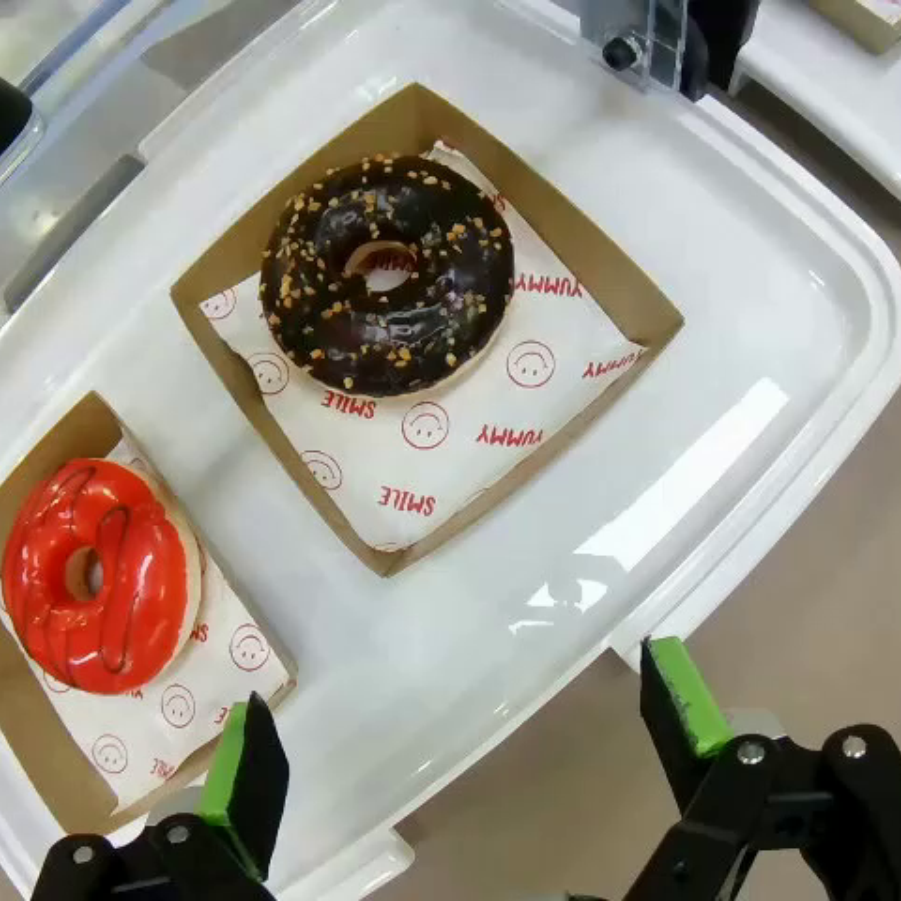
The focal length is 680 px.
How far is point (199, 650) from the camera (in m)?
0.254
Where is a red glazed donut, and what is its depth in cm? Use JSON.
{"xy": [107, 639], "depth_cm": 23.1}
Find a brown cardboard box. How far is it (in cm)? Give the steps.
Position in the image: (415, 117)
Endpoints: (271, 446), (561, 196)
Span in pixels = √((561 − 271)² + (446 − 196)²) = 383 px
Real span ≈ 13.5 cm
Depth = focal length × real span ÷ span in pixels = 680 × 13.5 ÷ 383 = 24.0 cm
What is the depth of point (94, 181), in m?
0.287
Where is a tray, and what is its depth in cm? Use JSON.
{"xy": [428, 661], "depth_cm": 23.6}
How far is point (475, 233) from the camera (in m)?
0.221
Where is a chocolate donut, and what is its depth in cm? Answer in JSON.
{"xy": [365, 342], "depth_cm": 22.3}
